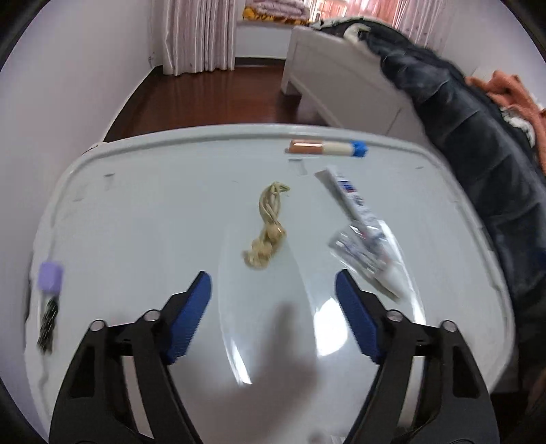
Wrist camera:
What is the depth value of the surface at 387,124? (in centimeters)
49.1 cm
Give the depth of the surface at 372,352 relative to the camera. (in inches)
2.4 in
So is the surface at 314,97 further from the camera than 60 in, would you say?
no
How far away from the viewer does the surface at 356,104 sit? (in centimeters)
59.4 cm
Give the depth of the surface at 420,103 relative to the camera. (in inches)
12.5 in
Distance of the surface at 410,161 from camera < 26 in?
yes
